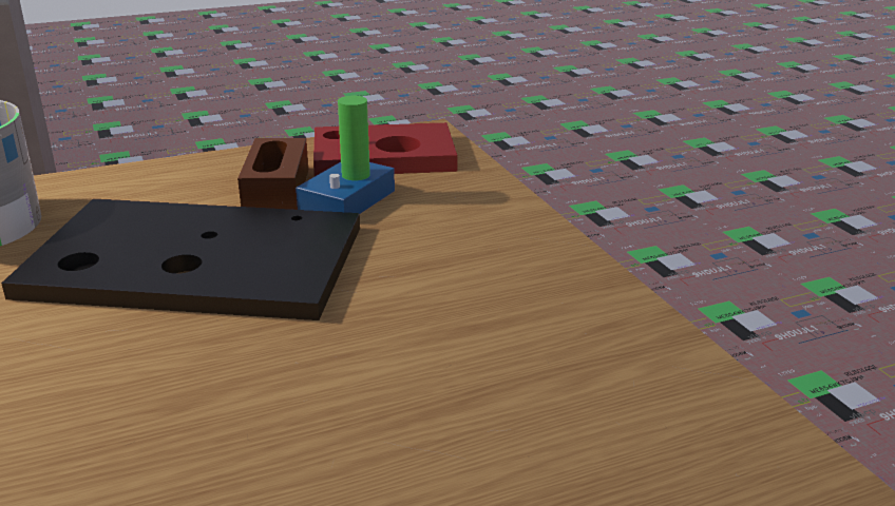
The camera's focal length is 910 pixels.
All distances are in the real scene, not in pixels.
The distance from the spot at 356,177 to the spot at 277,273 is 140 millimetres.
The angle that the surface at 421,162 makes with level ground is 90°.
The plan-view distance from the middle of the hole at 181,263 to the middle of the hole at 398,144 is 250 millimetres.
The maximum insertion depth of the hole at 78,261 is 8 millimetres.
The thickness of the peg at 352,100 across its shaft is 22 millimetres.
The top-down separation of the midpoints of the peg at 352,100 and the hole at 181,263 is 168 millimetres.
